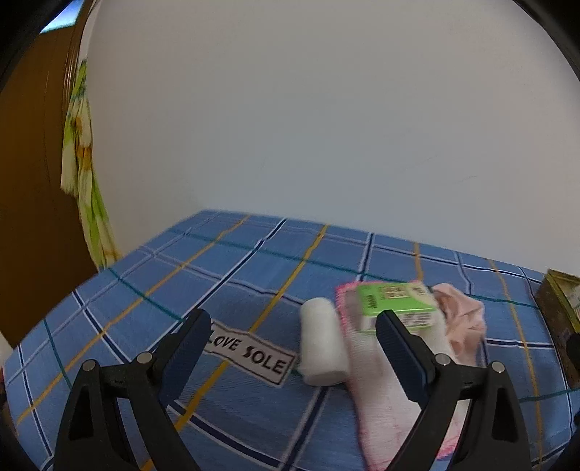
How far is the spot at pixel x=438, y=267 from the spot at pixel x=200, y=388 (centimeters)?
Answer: About 31 centimeters.
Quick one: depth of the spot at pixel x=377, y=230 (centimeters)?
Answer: I'd say 35 centimeters.
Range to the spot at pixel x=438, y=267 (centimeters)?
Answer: About 26 centimeters from the camera.
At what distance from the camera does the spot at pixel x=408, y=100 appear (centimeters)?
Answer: 23 centimeters.
